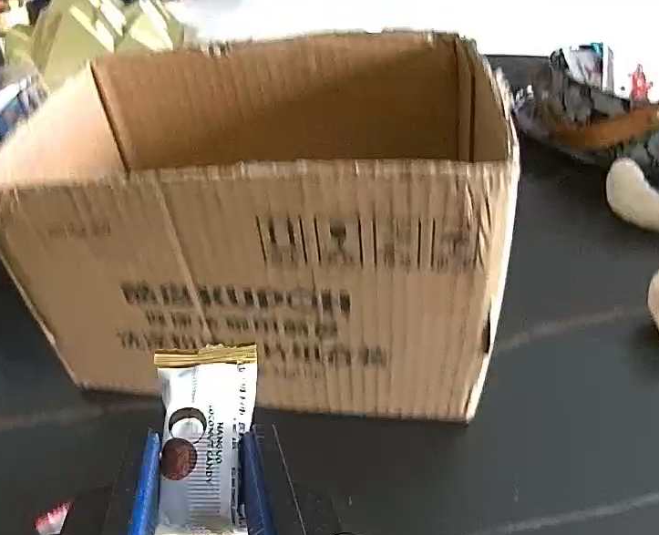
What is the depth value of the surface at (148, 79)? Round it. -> 33 centimetres.
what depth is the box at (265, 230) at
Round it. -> 21 centimetres.
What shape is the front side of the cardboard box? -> Roughly rectangular
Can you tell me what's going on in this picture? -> A gripper with blue-lined jaws holds a small wrapped candy in front of an open, empty-looking cardboard box on a dark surface, with various items in the background.
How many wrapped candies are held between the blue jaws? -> One
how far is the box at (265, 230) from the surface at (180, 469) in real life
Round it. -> 11 centimetres.
